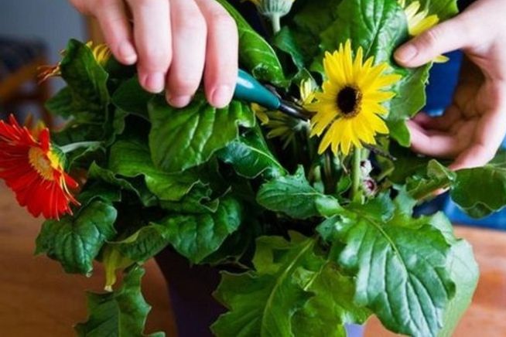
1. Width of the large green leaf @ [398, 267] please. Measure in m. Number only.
0.085
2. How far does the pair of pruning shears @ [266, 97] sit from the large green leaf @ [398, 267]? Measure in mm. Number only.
182
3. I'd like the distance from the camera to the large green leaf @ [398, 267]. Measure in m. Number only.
1.033
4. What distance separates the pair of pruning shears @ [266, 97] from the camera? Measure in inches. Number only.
42.5
